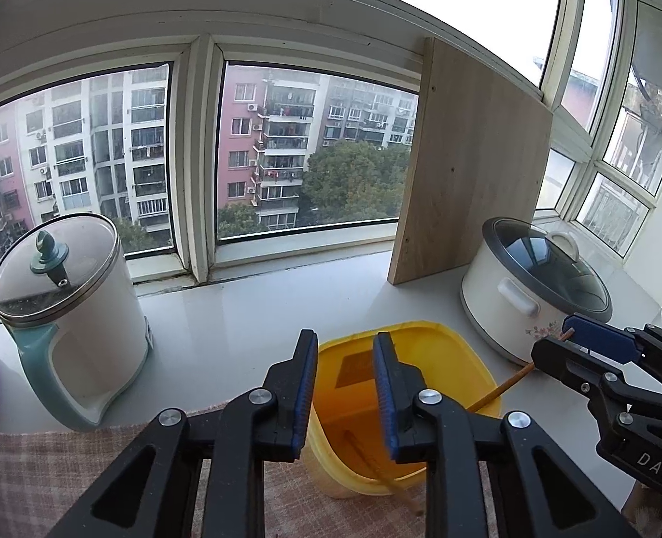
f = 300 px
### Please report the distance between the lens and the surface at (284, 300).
44 cm.

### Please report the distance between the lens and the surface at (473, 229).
56 cm.

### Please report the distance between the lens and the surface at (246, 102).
35 cm.

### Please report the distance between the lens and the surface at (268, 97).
36 cm.

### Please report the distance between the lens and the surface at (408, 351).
26 cm.

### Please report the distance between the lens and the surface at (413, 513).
21 cm.

